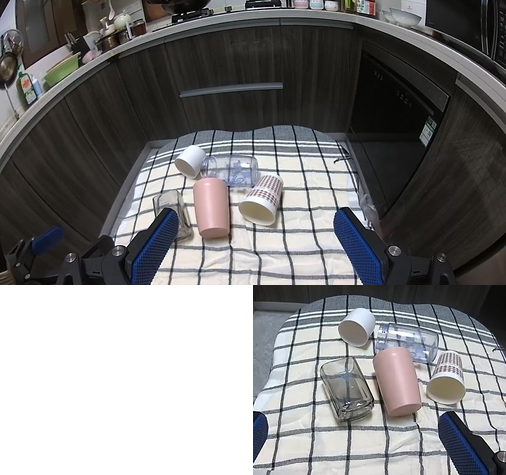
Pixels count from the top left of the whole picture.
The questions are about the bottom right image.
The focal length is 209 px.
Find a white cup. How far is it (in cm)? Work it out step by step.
Position in the image: (356, 327)
Opposite edges: (345, 341), (371, 312)
Size in pixels = √((371 − 345)² + (341 − 312)²) = 39 px
True size ≈ 8.6 cm
Distance from the camera = focal length × true size / size in pixels = 209 × 8.6 / 39 = 46.1 cm
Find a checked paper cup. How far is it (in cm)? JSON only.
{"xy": [446, 378], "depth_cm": 34.0}
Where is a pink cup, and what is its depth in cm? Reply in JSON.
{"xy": [398, 382], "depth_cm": 33.7}
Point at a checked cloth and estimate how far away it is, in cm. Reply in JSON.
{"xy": [372, 449], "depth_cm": 31.3}
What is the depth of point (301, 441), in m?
0.315
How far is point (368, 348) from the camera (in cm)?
46.4
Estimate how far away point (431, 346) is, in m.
0.402
